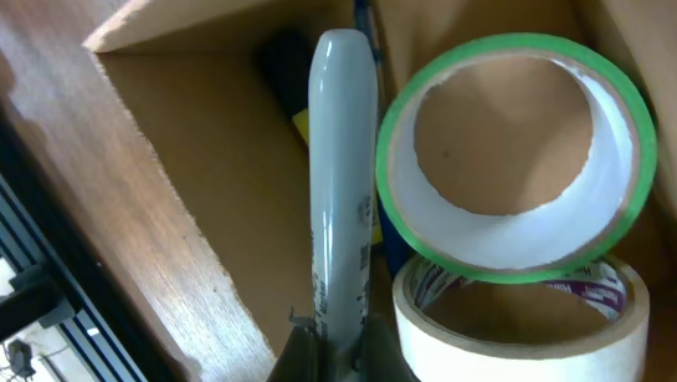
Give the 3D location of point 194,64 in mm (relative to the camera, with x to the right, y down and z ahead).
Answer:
(-54, -48, 152)

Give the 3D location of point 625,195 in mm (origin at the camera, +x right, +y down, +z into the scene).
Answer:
(93, 2, 128)

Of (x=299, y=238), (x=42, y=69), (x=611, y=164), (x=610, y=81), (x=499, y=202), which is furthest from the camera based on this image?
(x=42, y=69)

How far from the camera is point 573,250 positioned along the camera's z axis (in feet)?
0.455

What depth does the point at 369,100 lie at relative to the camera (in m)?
0.068

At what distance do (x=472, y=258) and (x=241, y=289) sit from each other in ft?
0.289

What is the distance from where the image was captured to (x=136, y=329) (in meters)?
0.311

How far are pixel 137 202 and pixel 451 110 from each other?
8.27 inches

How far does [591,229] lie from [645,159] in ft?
0.093

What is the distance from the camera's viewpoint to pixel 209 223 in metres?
0.129

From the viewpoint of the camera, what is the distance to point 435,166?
0.640ft

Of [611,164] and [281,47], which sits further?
[281,47]

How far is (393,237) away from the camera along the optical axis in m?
0.191

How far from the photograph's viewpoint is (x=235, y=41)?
0.557ft

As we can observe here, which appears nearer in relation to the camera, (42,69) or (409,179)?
(409,179)

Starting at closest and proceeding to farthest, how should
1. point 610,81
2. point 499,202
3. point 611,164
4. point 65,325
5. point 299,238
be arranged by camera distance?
point 610,81
point 611,164
point 299,238
point 499,202
point 65,325

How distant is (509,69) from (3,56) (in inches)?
12.11

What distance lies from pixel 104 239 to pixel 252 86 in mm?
190

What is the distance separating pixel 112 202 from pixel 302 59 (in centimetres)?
17.9

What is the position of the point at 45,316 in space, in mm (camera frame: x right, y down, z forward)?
(-219, 94, 301)

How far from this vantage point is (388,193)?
0.502 feet

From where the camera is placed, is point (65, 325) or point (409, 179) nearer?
point (409, 179)

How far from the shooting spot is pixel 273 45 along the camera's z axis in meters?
0.190
